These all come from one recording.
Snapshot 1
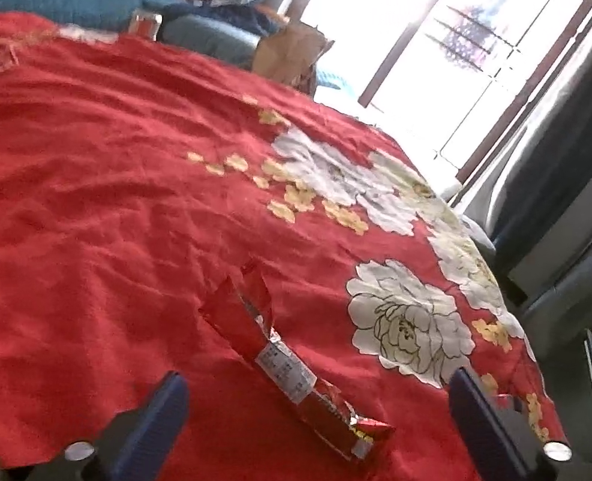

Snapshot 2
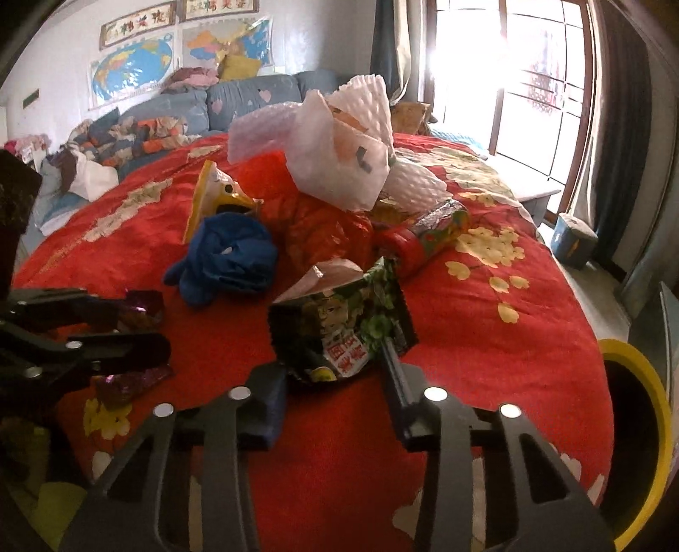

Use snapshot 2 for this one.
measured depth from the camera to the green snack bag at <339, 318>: 10.3 cm
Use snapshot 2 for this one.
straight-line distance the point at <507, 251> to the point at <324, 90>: 290.7 cm
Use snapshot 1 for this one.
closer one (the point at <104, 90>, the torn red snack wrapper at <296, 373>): the torn red snack wrapper at <296, 373>
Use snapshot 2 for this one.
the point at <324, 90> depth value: 227.5 cm
